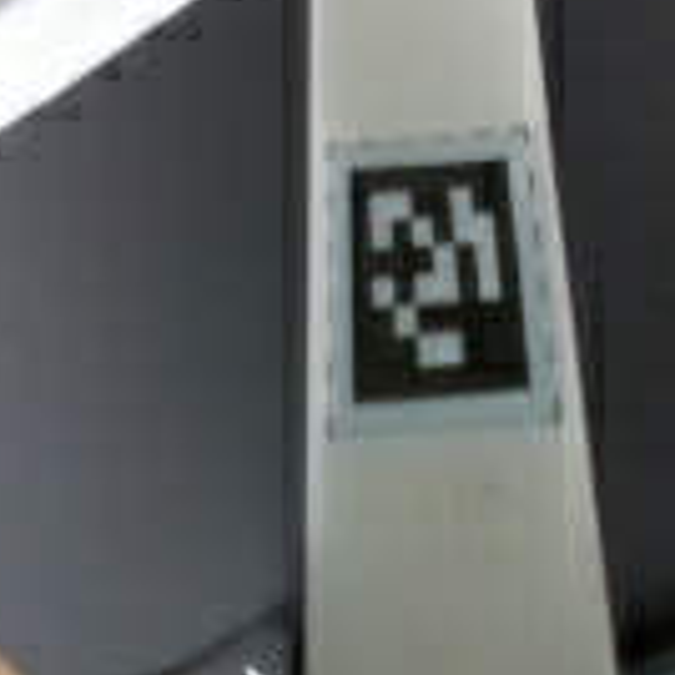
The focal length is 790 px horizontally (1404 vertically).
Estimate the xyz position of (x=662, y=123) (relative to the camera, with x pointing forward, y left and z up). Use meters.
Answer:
(0.299, -0.125, 0.047)

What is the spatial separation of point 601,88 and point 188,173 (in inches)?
6.10

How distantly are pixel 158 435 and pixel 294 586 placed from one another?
0.314 ft

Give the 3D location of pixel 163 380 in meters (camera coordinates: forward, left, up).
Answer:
(0.353, 0.075, -0.011)

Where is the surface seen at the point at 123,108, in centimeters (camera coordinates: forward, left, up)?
(29.2, 7.5, 4.5)

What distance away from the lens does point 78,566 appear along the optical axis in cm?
40.9

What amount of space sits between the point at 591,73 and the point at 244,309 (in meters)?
0.148

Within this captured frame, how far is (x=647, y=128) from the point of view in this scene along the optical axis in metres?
0.300

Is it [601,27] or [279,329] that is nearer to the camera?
[601,27]

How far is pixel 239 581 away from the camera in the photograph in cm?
42.2

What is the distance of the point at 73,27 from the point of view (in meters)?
0.239

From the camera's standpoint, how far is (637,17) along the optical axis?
27.9 centimetres

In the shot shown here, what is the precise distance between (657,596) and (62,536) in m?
0.324

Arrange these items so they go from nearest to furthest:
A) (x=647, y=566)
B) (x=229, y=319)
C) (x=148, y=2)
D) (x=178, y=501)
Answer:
(x=148, y=2) → (x=229, y=319) → (x=178, y=501) → (x=647, y=566)

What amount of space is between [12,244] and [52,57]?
0.088 meters

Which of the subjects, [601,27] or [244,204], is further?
[244,204]

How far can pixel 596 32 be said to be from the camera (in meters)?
0.281

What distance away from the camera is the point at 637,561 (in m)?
0.430

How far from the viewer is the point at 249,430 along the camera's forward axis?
369 mm

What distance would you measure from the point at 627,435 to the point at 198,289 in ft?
0.683

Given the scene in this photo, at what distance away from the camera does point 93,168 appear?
30.2cm

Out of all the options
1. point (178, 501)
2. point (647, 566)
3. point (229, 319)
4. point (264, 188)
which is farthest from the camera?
point (647, 566)

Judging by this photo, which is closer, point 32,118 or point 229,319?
point 32,118
